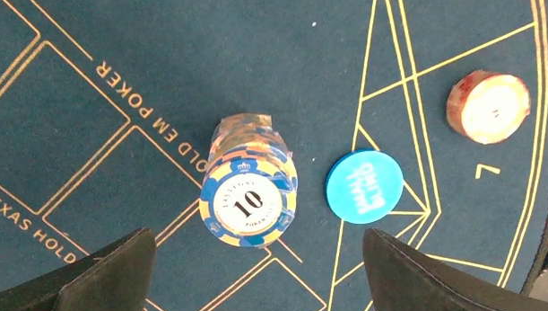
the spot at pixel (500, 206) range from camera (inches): 11
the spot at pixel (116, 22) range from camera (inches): 8
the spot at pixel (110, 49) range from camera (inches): 8
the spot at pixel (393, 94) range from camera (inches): 9
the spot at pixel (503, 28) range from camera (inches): 9
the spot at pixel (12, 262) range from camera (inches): 10
